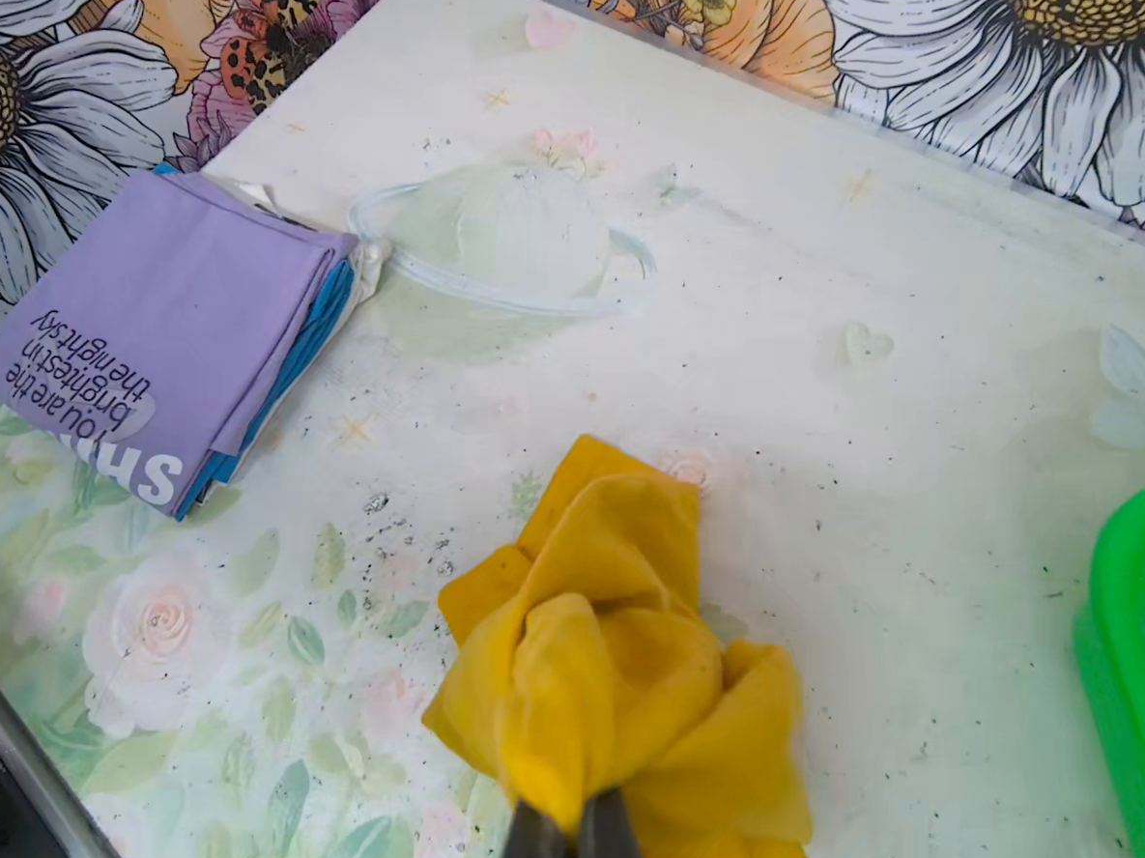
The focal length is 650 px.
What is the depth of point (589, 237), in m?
0.526
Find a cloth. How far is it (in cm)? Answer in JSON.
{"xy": [140, 352], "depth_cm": 48.2}
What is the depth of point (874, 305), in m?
0.468
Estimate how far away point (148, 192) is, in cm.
54.8
